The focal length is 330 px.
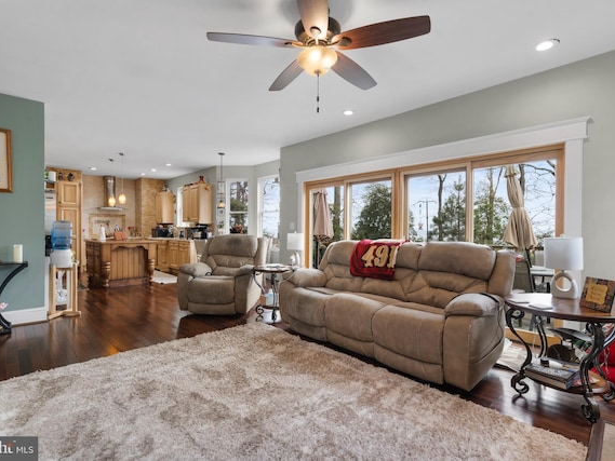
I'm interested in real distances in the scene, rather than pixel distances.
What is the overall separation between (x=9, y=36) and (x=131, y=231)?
8.06 m

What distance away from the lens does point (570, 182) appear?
3134mm

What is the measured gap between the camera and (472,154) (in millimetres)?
3793

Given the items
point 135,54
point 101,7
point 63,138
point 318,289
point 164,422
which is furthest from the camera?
point 63,138

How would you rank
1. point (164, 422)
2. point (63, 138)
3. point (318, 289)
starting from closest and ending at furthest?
1. point (164, 422)
2. point (318, 289)
3. point (63, 138)

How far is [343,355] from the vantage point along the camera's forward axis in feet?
9.86

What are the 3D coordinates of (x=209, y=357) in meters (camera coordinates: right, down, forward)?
(-0.86, 1.12, 2.93)

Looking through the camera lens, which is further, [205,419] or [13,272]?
[13,272]

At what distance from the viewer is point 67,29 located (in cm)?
260

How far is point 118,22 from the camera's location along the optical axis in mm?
2497

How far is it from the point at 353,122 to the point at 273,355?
11.3 ft

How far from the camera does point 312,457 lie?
1.70 meters

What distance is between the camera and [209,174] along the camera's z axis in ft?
28.2

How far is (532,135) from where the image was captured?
3338 millimetres

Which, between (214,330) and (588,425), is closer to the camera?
(588,425)

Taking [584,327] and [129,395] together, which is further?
[584,327]

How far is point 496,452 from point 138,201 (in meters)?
10.6

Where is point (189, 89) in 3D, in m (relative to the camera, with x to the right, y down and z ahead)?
(-1.31, -1.58, 3.72)

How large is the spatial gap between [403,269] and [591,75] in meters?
2.46

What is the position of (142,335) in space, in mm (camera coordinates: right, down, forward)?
(-1781, 1129, 3595)

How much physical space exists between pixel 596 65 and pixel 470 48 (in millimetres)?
1218

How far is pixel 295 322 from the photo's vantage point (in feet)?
11.8

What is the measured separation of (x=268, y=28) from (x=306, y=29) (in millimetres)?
737
